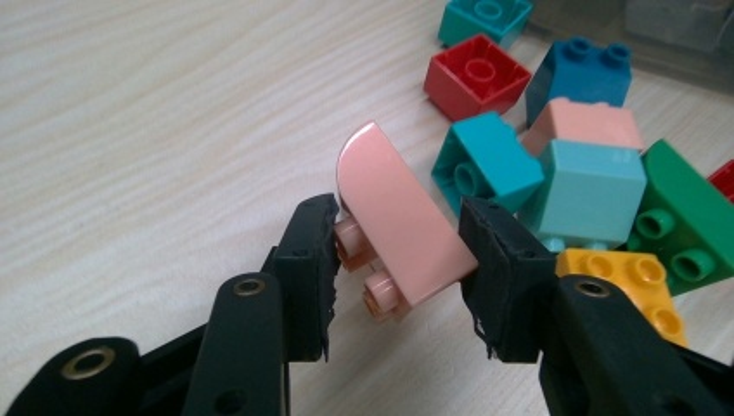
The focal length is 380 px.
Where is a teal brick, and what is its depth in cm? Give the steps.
Position in the image: (485, 163)
Opposite edges: (450, 128), (514, 210)
Size in pixels = √((514 - 450)² + (210 - 128)²) = 104 px
Physical size ≈ 3.7 cm
Distance from the camera = focal length · physical size / size in pixels = 380 · 3.7 / 104 = 13.5 cm
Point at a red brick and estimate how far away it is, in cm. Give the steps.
Position in the image: (476, 78)
Opposite edges: (437, 53), (507, 110)
Size in pixels = √((507 - 437)² + (110 - 53)²) = 90 px
Physical size ≈ 4.0 cm
Distance from the camera = focal length · physical size / size in pixels = 380 · 4.0 / 90 = 16.9 cm
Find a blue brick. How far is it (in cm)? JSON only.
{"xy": [579, 78], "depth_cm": 15.5}
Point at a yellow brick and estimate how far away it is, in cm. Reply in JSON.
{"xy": [637, 281], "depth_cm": 11.9}
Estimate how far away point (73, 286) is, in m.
0.13
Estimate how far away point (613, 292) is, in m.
0.07
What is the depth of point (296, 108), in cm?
17.2
